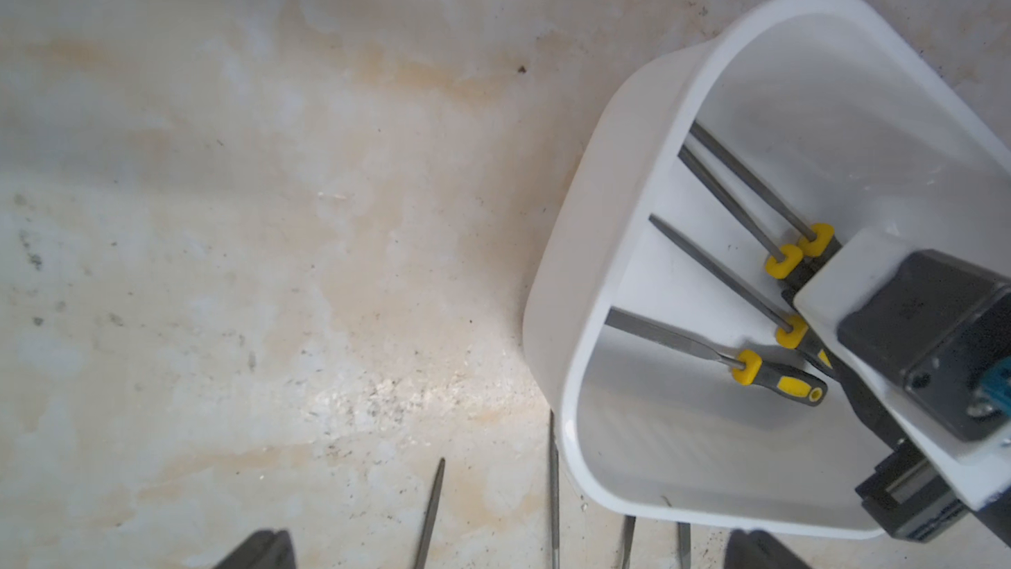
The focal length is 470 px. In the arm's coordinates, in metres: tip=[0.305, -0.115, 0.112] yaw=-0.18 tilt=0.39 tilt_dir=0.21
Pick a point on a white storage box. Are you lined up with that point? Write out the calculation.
White storage box: at (810, 89)
Where the gripper would land: (401, 332)
Error right in the image ~ 0.154 m
Error up in the image ~ 0.084 m
Image right, in the arm's axes = (cos(yaw), sin(yaw)) = (cos(-0.18), sin(-0.18)) = (0.984, -0.179)
Image up, in the arm's axes = (-sin(yaw), cos(yaw)) = (0.179, 0.984)
Move = error right * image right + error up * image up = 0.154 * (0.984, -0.179) + 0.084 * (0.179, 0.984) = (0.167, 0.055) m
New position = tip + move = (0.305, -0.115) + (0.167, 0.055) = (0.472, -0.060) m
Distance to move = sqrt(0.167**2 + 0.055**2) = 0.176 m
Lined up (within 0.02 m)? 0.176 >= 0.02, so no
